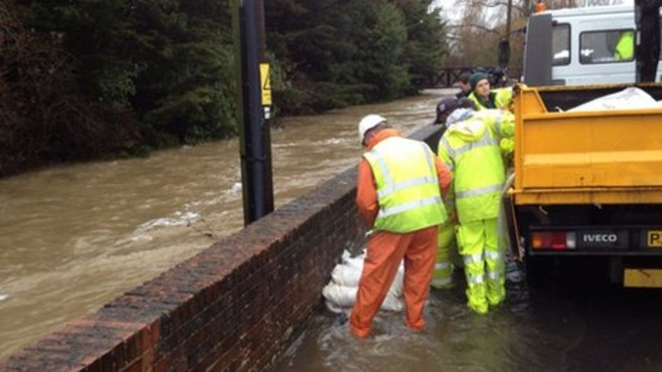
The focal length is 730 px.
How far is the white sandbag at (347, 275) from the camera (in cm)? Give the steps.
Opposite edges: (331, 273), (361, 273)
Physical span ≈ 23.6 cm
Span in the image = 361 - 331 = 30 px
Depth = focal length * physical span / span in the image = 730 * 23.6 / 30 = 574.3 cm
